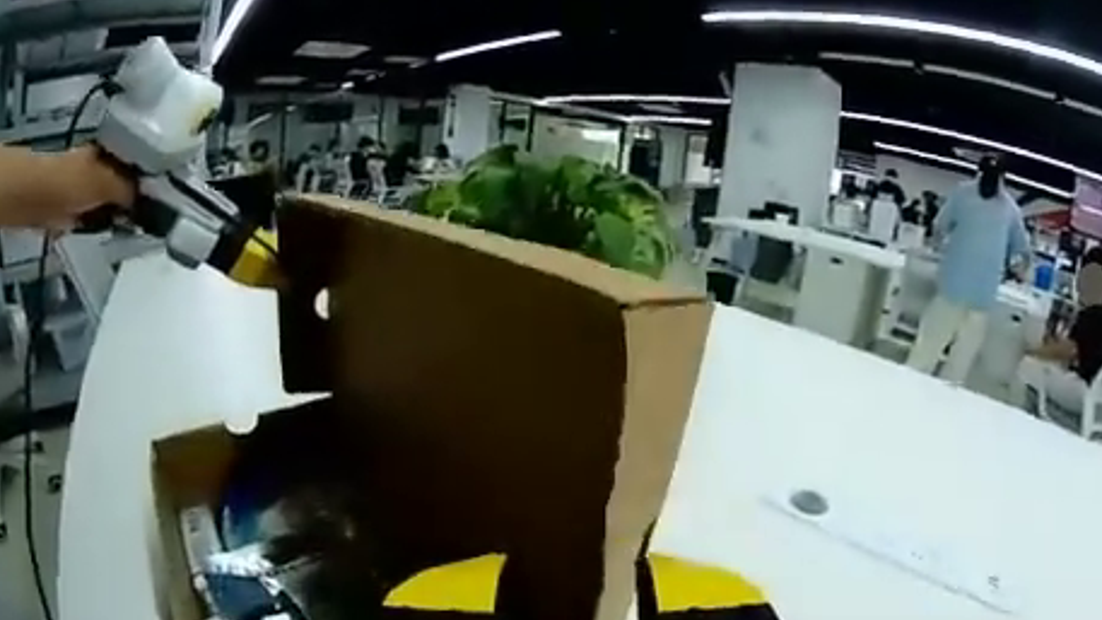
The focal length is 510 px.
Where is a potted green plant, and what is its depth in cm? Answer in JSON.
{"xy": [567, 201], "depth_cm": 62.1}
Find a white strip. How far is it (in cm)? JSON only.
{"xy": [917, 25], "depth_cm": 264.7}
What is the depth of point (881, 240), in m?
4.459
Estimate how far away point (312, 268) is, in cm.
30.3
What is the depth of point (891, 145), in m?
5.182
